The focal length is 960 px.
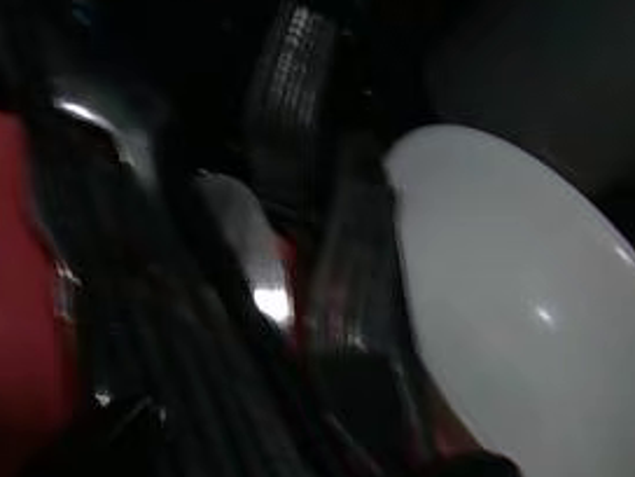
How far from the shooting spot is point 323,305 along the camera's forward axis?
23.0cm

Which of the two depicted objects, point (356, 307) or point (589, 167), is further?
point (589, 167)

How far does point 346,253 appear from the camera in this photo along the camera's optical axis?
239 mm

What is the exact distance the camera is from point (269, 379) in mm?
205

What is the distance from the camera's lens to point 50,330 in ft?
0.651

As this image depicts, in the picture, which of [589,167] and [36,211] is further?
[589,167]

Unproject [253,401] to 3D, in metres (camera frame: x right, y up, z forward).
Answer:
(-0.013, -0.034, 0.200)

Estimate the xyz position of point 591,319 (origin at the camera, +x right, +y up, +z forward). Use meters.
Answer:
(0.097, -0.029, 0.335)

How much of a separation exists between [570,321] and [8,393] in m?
0.211

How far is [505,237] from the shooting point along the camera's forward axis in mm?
336

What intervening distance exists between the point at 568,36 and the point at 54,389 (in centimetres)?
23.9

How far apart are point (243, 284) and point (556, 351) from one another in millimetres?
155

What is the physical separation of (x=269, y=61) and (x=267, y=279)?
0.068 m

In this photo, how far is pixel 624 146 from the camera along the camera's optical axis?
37.1 centimetres

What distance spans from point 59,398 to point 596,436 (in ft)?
0.615

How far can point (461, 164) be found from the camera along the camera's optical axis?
318 mm

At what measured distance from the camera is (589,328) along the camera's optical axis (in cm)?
33.5

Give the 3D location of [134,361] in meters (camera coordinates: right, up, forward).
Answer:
(-0.037, -0.025, 0.197)

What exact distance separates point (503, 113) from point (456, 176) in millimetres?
70

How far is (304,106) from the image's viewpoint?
264 mm
